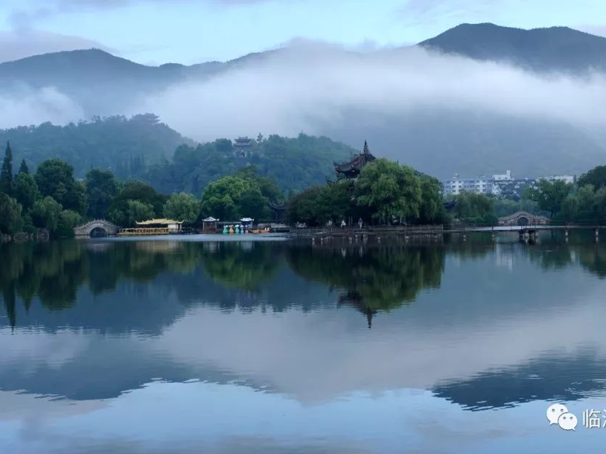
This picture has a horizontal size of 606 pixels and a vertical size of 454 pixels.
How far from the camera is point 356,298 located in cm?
2856

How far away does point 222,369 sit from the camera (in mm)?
17715

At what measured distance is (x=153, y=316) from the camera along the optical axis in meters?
25.3

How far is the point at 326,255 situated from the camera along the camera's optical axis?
5087 cm

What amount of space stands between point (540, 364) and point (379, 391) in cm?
396

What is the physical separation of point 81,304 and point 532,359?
16.3 metres

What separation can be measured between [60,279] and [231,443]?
2695 cm

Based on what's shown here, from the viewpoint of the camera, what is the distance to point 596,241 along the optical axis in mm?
64843

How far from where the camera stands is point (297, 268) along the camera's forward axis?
41.3m

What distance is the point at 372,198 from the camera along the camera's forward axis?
75082 mm

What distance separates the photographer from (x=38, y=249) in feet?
224

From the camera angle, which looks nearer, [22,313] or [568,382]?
[568,382]

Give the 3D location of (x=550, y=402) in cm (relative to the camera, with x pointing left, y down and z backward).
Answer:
(-431, 307, -1466)

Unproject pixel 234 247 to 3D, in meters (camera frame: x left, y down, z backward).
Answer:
(5.51, 1.60, -66.88)

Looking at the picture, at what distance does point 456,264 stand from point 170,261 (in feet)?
56.1

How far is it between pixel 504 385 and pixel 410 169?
63.1 m

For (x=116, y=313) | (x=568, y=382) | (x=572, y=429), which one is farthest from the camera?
(x=116, y=313)

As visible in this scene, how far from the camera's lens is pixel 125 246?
243 feet

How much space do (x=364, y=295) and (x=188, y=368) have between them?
1240cm

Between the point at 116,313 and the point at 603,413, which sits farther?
the point at 116,313

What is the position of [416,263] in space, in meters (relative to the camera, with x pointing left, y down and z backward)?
(-5.77, 1.86, -42.42)

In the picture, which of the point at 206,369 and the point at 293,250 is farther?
the point at 293,250

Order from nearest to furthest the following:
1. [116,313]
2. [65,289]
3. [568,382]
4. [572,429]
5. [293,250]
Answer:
[572,429], [568,382], [116,313], [65,289], [293,250]
